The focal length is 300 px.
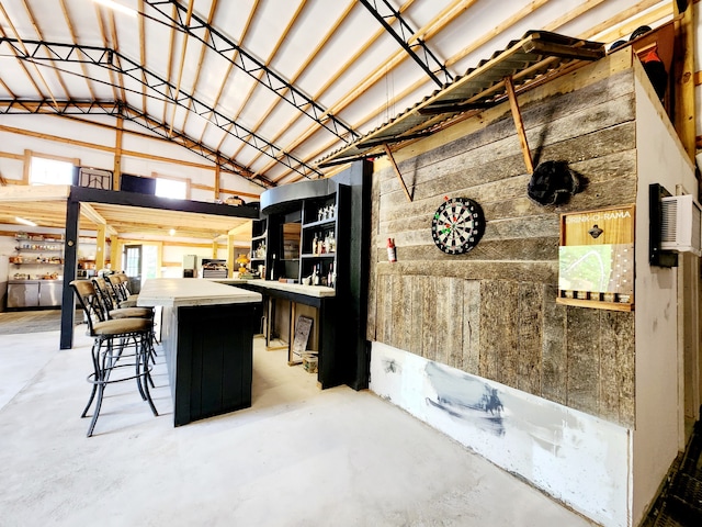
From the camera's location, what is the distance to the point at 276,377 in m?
3.51

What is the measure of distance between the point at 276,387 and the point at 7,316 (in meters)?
8.23

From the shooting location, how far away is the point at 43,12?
5.94m

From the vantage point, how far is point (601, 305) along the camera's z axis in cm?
148

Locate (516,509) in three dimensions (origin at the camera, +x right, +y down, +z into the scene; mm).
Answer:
(908, 1354, 1640)

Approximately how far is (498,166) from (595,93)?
58 cm

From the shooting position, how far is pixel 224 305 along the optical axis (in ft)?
8.41

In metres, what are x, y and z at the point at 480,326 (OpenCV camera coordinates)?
(0.90, 0.44, 2.06)

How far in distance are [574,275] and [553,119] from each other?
0.92 m

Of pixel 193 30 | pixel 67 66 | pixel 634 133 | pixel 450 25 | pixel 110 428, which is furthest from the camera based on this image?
pixel 67 66

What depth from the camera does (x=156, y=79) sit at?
8.07m

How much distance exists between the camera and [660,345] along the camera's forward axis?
179cm

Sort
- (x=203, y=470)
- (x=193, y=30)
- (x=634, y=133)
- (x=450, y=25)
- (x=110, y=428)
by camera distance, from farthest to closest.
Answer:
(x=193, y=30) → (x=450, y=25) → (x=110, y=428) → (x=203, y=470) → (x=634, y=133)

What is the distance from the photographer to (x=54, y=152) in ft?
29.3

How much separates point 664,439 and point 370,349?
2223 millimetres

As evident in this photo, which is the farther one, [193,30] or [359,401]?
[193,30]

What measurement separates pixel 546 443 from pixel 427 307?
1.12m

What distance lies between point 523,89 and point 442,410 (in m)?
2.34

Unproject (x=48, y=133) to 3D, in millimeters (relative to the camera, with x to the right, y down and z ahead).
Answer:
(-8994, -3869, 8875)

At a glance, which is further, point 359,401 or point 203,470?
point 359,401

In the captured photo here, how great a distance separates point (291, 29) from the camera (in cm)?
500

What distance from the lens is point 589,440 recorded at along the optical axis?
5.21ft

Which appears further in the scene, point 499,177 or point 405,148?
point 405,148
